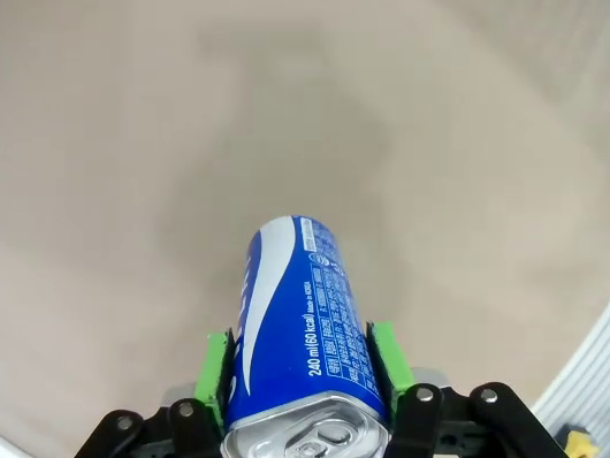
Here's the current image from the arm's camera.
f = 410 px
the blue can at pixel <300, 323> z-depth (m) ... 0.13
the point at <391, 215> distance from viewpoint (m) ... 0.27
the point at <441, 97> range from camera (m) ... 0.25
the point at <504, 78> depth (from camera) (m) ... 0.25
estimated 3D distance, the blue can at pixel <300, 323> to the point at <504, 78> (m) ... 0.23
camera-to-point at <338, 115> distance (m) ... 0.25
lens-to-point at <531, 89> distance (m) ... 0.26
